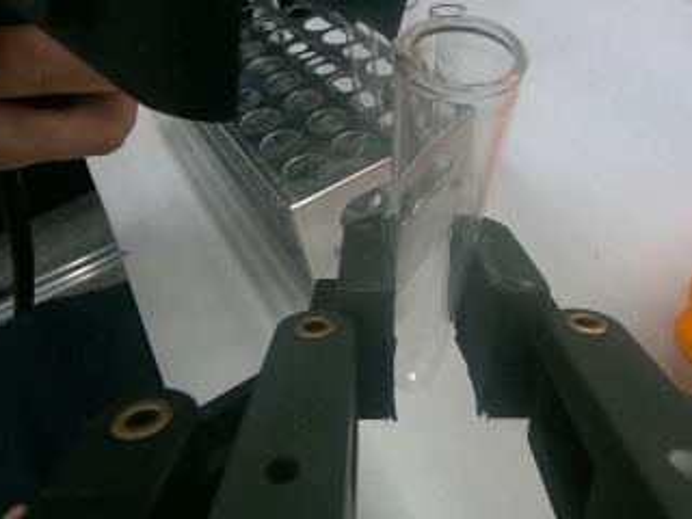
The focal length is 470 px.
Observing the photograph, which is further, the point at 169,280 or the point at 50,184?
the point at 50,184

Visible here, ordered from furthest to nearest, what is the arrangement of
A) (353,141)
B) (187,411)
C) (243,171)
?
(243,171) → (353,141) → (187,411)

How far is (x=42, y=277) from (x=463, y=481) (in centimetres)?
128.8

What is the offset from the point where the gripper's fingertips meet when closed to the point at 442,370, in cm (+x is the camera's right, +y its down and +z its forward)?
(2.4, 4.1, 9.4)

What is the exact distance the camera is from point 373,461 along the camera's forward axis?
0.186 meters

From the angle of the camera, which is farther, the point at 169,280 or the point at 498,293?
the point at 169,280

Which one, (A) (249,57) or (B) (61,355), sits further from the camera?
(B) (61,355)

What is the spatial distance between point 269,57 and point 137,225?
0.133 m

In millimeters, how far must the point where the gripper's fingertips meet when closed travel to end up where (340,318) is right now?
41

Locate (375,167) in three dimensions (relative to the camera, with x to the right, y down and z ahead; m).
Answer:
(0.012, -0.037, 0.190)

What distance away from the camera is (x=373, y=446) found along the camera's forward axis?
190 mm

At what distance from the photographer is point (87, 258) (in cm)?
121.8

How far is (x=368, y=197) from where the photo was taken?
198mm

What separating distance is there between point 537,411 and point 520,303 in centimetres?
2.0

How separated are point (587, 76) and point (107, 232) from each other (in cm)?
122.5

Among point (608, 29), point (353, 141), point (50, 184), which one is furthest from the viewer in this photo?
point (50, 184)

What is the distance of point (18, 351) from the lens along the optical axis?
0.307 m

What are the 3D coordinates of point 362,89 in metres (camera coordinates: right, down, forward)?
(0.008, -0.082, 0.226)

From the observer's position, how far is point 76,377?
291 mm

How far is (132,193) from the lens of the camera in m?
0.326

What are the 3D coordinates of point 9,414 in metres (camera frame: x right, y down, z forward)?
(-0.188, 0.087, 0.280)

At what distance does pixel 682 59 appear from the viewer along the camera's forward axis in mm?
326

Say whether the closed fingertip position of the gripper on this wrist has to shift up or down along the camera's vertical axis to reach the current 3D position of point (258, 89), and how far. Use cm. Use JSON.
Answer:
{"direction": "up", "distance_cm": 9.4}

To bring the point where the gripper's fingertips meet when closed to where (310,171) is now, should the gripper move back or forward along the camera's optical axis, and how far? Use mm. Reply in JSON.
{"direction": "forward", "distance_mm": 82}

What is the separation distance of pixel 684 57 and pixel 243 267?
35.1cm

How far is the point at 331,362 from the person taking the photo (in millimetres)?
66
